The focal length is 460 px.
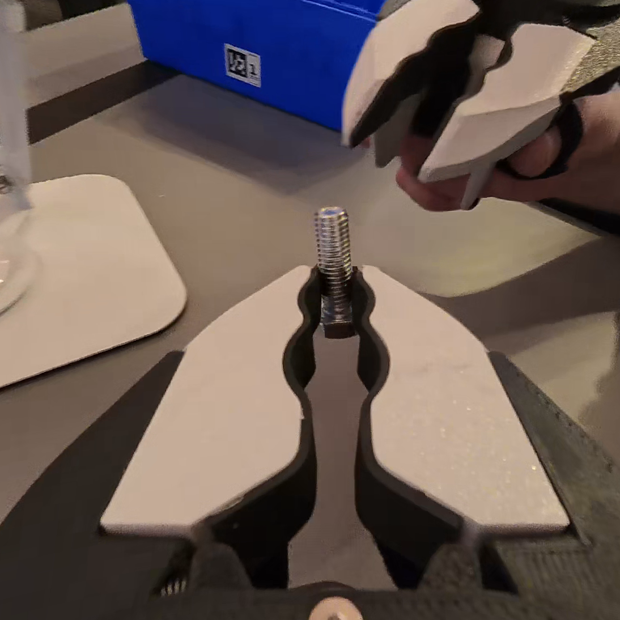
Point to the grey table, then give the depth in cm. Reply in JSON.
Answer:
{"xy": [530, 297], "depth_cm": 31.1}

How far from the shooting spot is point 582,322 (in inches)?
11.74

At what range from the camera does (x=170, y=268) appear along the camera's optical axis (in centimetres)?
29.7

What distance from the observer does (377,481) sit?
0.068 metres

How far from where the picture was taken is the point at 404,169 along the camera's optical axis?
0.816 ft

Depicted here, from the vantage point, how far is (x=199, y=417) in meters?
0.080

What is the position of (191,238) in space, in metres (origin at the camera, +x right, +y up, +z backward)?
(-0.080, 0.049, -0.322)

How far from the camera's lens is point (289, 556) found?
0.192m

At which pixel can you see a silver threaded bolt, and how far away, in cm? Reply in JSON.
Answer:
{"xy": [332, 251], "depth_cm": 12.6}

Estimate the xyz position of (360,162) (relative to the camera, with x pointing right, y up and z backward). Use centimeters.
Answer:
(4.8, 13.3, -41.0)

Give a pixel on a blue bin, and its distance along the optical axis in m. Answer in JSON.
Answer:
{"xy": [206, 14], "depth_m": 0.428}

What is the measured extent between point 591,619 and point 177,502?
55mm

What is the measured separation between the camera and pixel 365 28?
1.171 feet

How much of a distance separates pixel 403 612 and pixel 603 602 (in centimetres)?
2.5

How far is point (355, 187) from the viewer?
1.253ft

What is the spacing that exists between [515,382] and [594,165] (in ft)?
0.808
